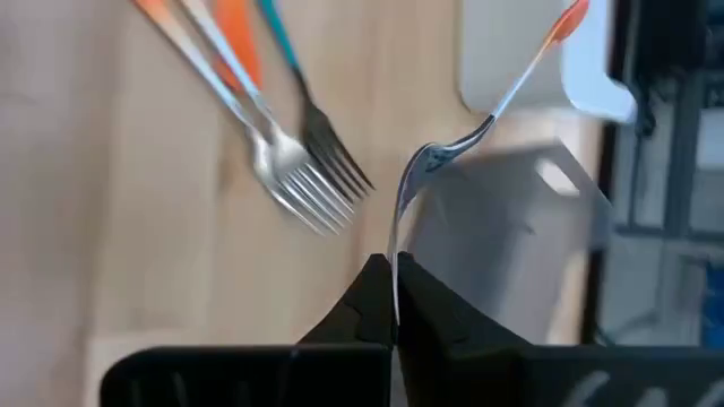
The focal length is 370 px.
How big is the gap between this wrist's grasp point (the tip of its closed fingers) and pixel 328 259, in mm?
114

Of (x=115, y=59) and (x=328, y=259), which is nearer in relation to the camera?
(x=115, y=59)

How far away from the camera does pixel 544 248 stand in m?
0.295

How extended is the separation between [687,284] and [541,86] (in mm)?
4173

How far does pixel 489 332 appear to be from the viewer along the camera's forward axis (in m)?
0.062

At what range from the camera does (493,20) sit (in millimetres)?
250

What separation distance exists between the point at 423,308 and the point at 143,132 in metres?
0.142

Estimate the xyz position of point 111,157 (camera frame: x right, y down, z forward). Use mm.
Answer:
(-101, -20, 148)

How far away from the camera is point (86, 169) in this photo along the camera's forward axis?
143mm

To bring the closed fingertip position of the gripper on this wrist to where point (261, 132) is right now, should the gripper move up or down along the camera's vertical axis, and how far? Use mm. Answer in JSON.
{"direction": "up", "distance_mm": 56}

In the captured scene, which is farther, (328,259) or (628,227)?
(628,227)

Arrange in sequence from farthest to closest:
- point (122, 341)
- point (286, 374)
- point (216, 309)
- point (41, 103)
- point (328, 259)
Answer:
point (328, 259), point (216, 309), point (122, 341), point (41, 103), point (286, 374)

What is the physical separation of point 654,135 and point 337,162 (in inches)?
111.23

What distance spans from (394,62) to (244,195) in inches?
5.19

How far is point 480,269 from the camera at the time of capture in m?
0.278

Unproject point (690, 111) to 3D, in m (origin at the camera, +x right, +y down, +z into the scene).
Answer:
(1.971, -0.563, 2.163)

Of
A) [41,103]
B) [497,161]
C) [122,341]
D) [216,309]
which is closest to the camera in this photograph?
[41,103]

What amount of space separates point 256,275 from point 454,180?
0.519ft

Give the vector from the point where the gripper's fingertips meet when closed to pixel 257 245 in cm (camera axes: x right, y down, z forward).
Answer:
(-6.4, 0.2, 8.1)

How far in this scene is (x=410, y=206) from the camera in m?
0.257

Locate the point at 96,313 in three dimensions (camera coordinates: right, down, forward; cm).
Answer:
(-10.8, 4.4, 14.9)

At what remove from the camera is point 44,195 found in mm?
136

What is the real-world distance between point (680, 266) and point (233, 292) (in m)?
4.253

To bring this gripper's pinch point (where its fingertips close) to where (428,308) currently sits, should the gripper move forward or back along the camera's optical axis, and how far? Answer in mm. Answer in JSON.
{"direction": "back", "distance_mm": 37}

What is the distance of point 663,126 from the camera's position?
226.4cm

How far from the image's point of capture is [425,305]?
0.241 feet

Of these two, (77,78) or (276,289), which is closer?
(77,78)
